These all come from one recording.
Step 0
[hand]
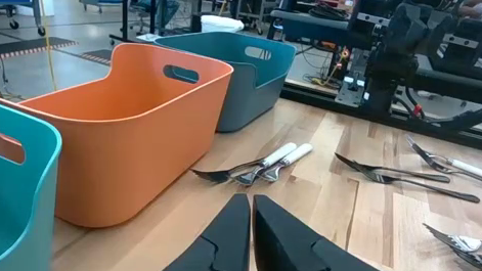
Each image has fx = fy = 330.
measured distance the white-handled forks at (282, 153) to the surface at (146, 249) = 0.254 meters
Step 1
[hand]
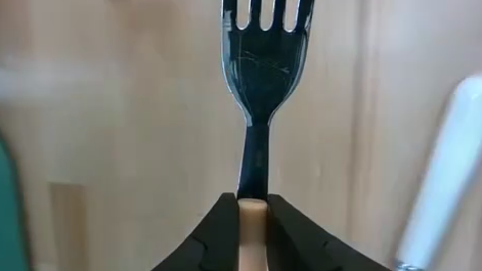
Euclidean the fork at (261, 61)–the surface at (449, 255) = 0.134 meters
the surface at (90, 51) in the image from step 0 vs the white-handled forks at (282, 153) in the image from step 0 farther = the surface at (90, 51) in the image from step 0
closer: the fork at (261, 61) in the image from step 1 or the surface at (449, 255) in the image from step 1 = the fork at (261, 61) in the image from step 1
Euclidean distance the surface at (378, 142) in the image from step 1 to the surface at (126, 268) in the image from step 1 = 0.151 meters
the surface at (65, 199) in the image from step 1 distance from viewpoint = 0.184 meters
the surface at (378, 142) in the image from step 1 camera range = 0.153 meters
